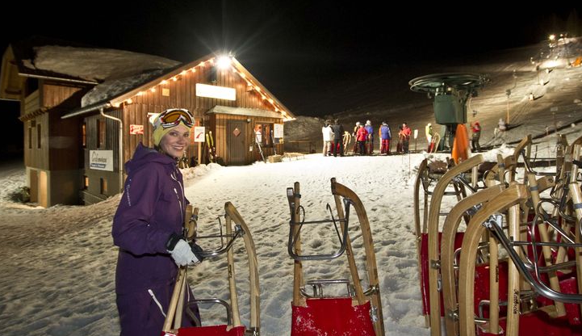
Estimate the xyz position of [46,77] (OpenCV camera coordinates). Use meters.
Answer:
(-12.68, -4.67, 19.51)

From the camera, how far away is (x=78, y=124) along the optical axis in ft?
69.7

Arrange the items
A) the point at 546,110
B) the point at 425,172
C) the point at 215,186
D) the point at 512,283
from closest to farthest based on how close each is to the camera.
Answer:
the point at 512,283, the point at 425,172, the point at 215,186, the point at 546,110

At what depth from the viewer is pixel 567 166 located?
3926mm

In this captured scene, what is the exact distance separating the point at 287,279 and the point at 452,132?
688 centimetres

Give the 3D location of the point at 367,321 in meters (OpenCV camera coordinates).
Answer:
(0.53, 1.05, 2.57)

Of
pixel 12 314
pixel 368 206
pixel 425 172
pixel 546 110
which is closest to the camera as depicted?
pixel 425 172

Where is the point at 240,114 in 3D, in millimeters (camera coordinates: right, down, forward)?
(-2741, -2897, 20250)

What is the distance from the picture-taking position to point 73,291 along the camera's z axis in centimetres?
568

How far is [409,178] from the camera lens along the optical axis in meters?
11.2

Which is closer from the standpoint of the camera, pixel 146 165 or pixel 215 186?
pixel 146 165

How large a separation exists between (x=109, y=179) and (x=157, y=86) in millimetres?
4980

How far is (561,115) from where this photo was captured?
21626 millimetres

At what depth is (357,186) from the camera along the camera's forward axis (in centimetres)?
1116

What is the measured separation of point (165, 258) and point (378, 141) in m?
27.3

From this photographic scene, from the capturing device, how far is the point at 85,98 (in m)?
20.2

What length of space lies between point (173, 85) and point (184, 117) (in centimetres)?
1698

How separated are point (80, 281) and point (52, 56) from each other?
21.2m

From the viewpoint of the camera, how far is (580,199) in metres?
1.95

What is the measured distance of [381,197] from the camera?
9327 mm

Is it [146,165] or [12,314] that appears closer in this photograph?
[146,165]

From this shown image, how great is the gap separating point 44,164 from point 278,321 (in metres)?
21.7

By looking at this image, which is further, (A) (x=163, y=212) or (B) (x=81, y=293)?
(B) (x=81, y=293)
